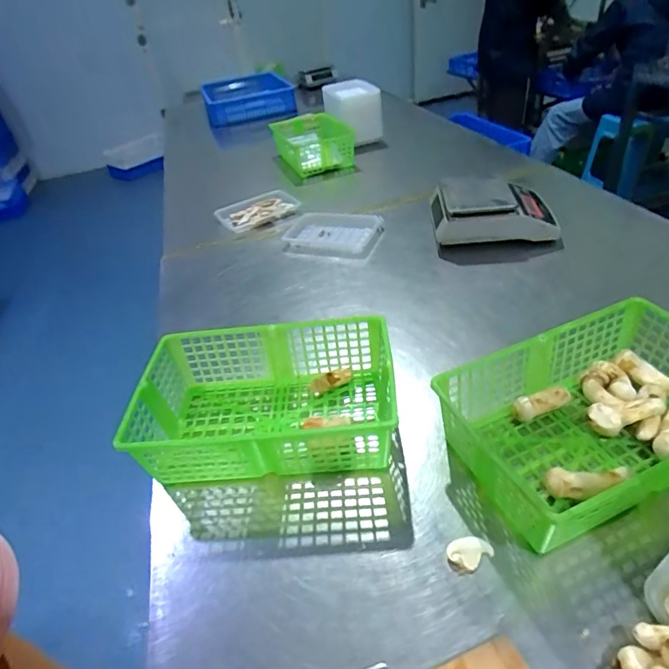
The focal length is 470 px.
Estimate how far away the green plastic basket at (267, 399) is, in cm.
64.9
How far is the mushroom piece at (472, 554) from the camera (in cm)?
50.3
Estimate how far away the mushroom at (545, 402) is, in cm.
62.3
